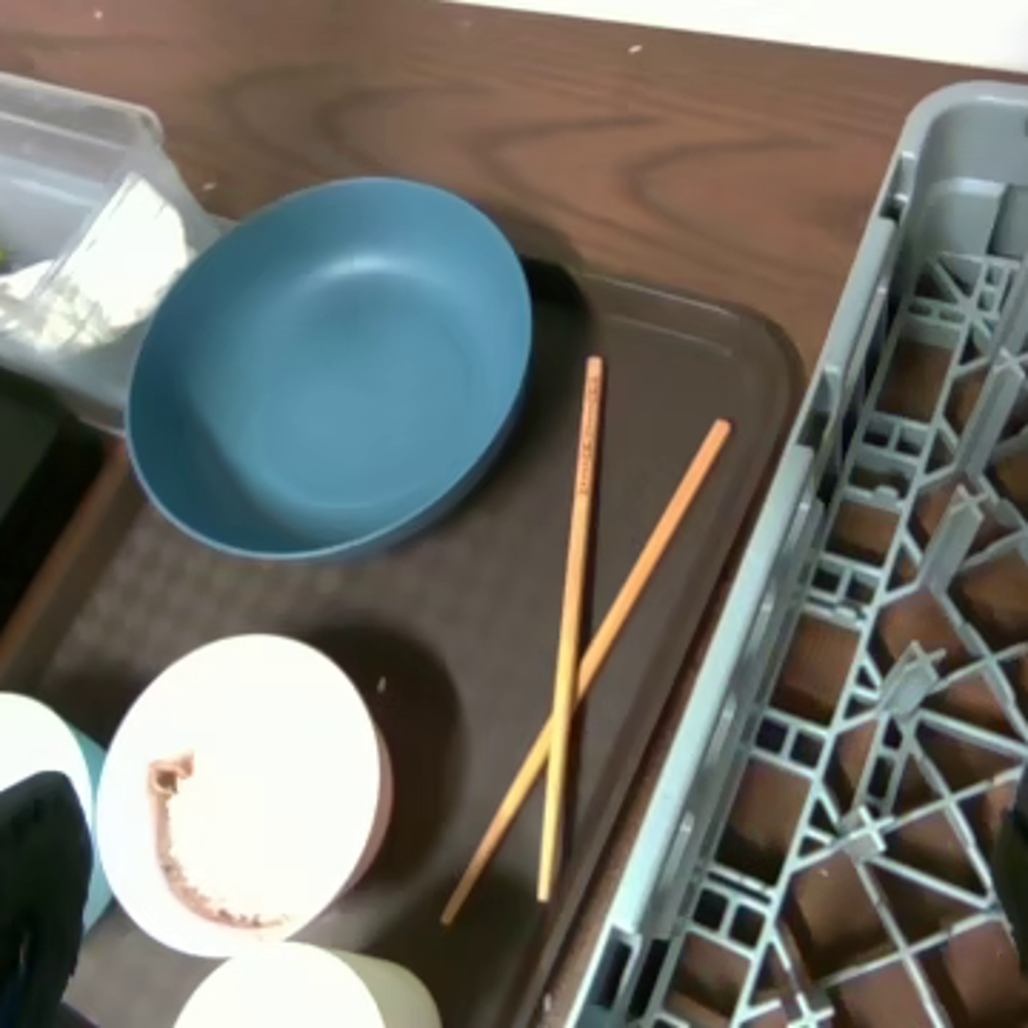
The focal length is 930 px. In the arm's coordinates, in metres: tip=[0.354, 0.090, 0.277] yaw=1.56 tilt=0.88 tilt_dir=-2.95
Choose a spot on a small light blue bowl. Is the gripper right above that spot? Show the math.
Small light blue bowl: pixel (329, 372)
Spot straight below the gripper: (710, 912)
Gap right in the image ≈ -0.174 m
Gap up in the image ≈ 0.257 m
Image right, in the arm's axes = (cos(yaw), sin(yaw)) = (cos(1.56), sin(1.56)) = (0.011, 1.000)
Image up, in the arm's axes = (-sin(yaw), cos(yaw)) = (-1.000, 0.011)
Move = gap right × image right + gap up × image up = -0.174 × (0.011, 1.000) + 0.257 × (-1.000, 0.011) = (-0.259, -0.171) m
Target = tip + move = (0.354, 0.090) + (-0.259, -0.171) = (0.095, -0.081) m
Distance to move = √((-0.259)² + (-0.171)²) = 0.310 m
Lined up (within 0.02 m)? 0.310 ≥ 0.02, so no
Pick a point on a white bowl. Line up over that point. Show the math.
White bowl: pixel (255, 701)
Spot straight below the gripper: (710, 912)
Gap right in the image ≈ -0.186 m
Gap up in the image ≈ 0.084 m
Image right, in the arm's axes = (cos(yaw), sin(yaw)) = (cos(1.56), sin(1.56)) = (0.011, 1.000)
Image up, in the arm's axes = (-sin(yaw), cos(yaw)) = (-1.000, 0.011)
Move = gap right × image right + gap up × image up = -0.186 × (0.011, 1.000) + 0.084 × (-1.000, 0.011) = (-0.086, -0.185) m
Target = tip + move = (0.354, 0.090) + (-0.086, -0.185) = (0.268, -0.095) m
Distance to move = √((-0.086)² + (-0.185)²) = 0.204 m
Lined up before moving (within 0.02 m)? 0.204 ≥ 0.02, so no
